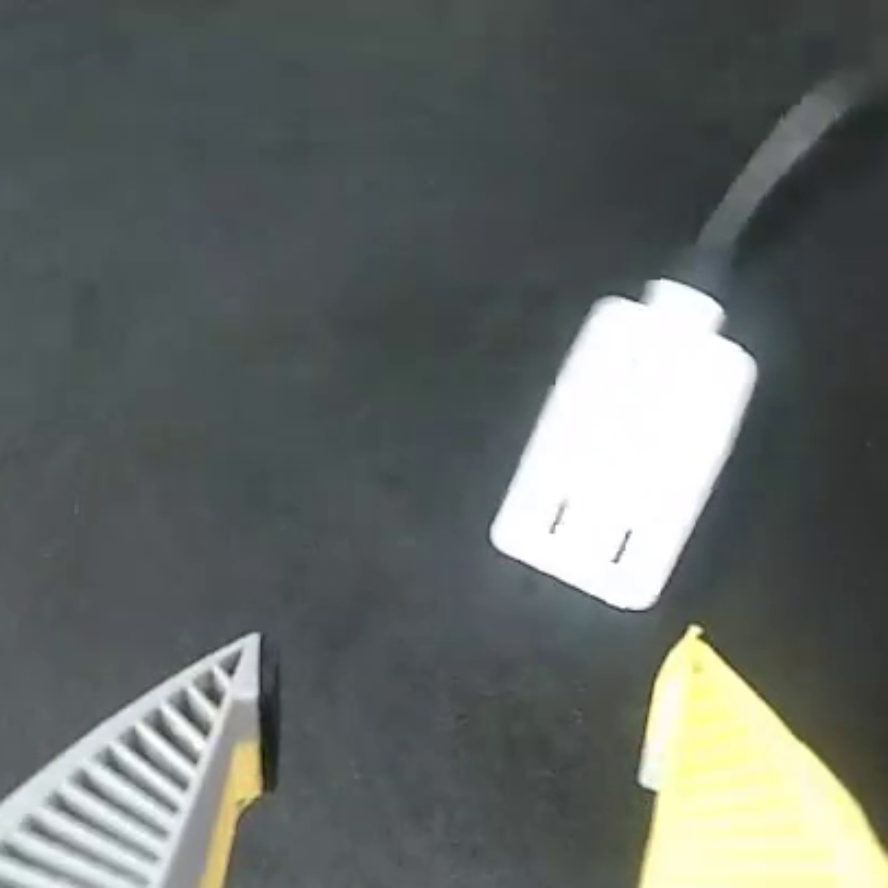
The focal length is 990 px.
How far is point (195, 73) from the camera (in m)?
0.198
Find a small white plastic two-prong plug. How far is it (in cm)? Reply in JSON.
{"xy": [635, 436], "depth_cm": 17.2}
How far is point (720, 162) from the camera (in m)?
0.185
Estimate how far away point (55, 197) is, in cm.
20.3
